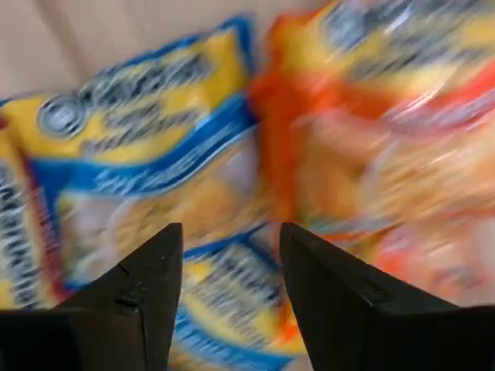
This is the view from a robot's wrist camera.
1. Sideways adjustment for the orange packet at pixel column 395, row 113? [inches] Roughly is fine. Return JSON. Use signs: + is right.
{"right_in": 3}
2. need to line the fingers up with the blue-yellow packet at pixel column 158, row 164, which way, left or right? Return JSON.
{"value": "left"}
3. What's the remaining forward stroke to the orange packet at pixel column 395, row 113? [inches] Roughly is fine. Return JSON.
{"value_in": 2}
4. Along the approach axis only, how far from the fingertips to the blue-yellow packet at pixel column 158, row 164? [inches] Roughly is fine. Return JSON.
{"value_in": 3}
